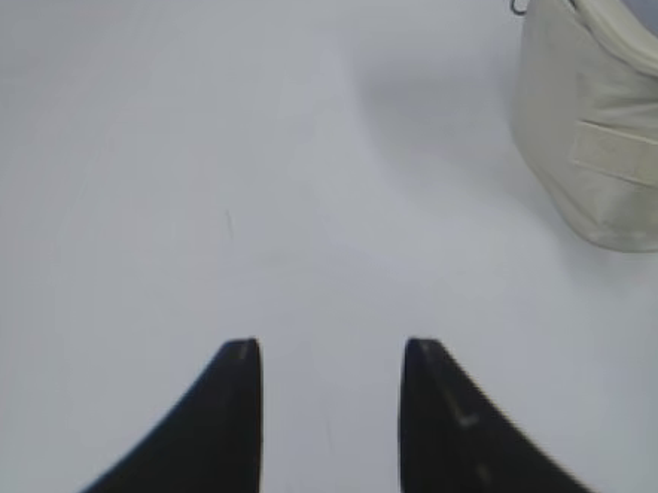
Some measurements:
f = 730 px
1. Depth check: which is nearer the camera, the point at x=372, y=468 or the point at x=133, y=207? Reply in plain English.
Looking at the point at x=372, y=468 and the point at x=133, y=207, the camera sits closer to the point at x=372, y=468.
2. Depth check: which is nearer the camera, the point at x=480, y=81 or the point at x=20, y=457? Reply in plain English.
Looking at the point at x=480, y=81 and the point at x=20, y=457, the camera sits closer to the point at x=20, y=457.
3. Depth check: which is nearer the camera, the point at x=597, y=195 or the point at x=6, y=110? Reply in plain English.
Looking at the point at x=597, y=195 and the point at x=6, y=110, the camera sits closer to the point at x=597, y=195.
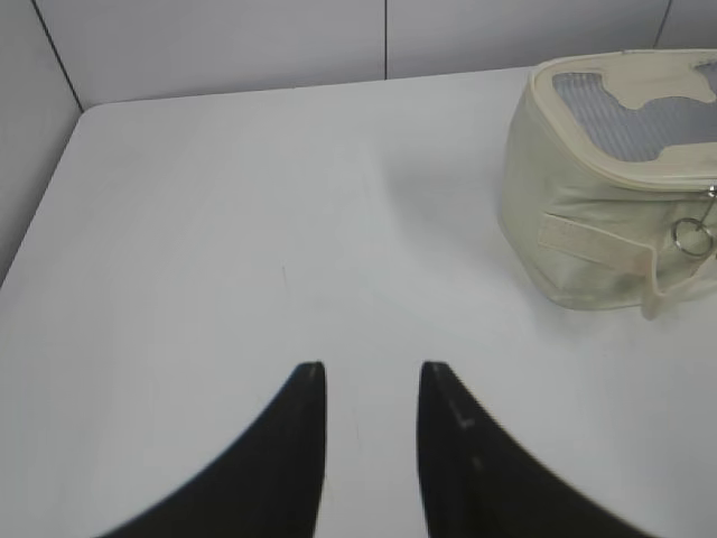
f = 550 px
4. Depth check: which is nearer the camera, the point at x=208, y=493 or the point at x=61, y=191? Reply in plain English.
Looking at the point at x=208, y=493 and the point at x=61, y=191, the camera sits closer to the point at x=208, y=493.
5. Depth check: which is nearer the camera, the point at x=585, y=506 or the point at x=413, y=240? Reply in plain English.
Looking at the point at x=585, y=506 and the point at x=413, y=240, the camera sits closer to the point at x=585, y=506.
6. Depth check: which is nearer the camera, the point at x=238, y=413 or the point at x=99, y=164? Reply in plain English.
Looking at the point at x=238, y=413 and the point at x=99, y=164, the camera sits closer to the point at x=238, y=413.
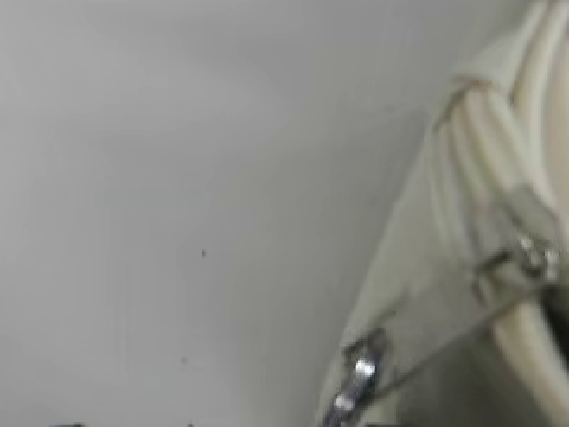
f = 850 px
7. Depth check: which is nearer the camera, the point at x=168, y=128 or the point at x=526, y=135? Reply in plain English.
Looking at the point at x=168, y=128 and the point at x=526, y=135, the camera sits closer to the point at x=526, y=135.
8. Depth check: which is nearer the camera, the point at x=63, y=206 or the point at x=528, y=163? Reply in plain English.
Looking at the point at x=63, y=206 and the point at x=528, y=163, the camera sits closer to the point at x=528, y=163.
